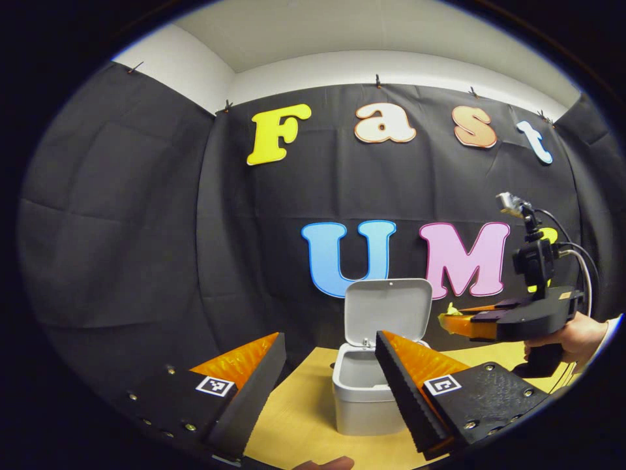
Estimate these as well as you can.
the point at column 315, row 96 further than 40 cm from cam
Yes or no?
Yes

